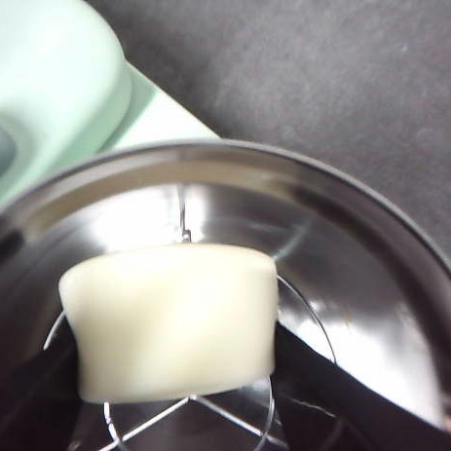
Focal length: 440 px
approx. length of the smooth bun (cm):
5.1
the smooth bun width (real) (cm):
3.5
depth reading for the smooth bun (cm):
10.1
